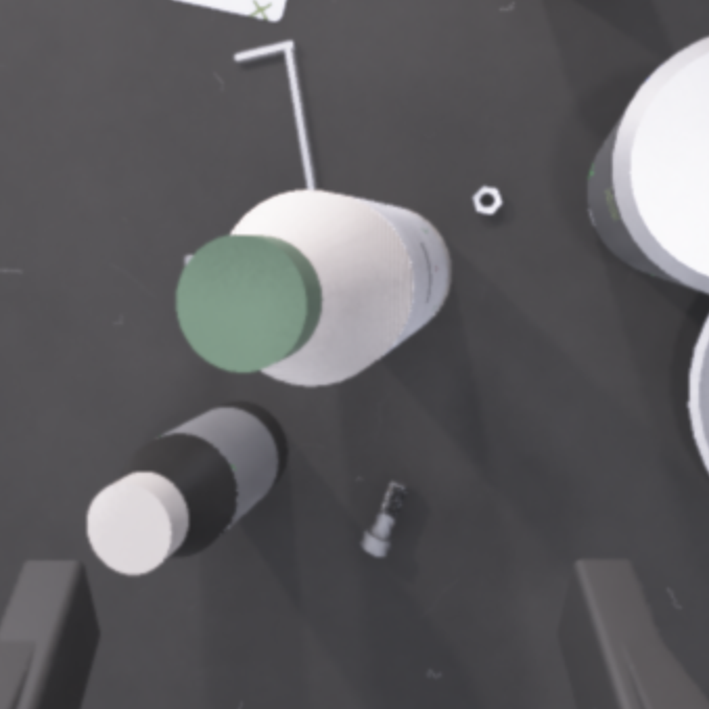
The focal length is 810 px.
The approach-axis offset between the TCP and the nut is 21.8 cm.
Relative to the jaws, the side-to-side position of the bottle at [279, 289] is 1.1 cm to the left.
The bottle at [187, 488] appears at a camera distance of 27.5 cm.
